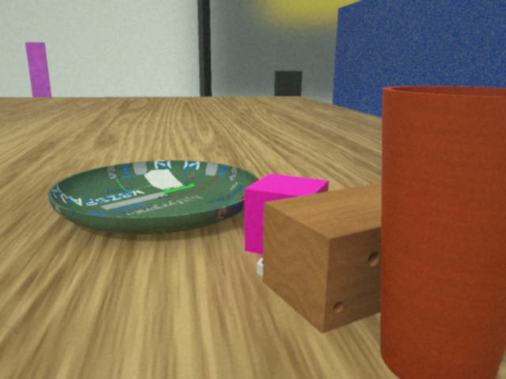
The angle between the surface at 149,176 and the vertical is 56 degrees.
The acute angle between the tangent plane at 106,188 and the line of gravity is 64 degrees.
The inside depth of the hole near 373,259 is 4 millimetres.
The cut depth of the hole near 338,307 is 3 millimetres.
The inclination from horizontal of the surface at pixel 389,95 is 85 degrees.
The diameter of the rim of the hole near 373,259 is 8 millimetres.
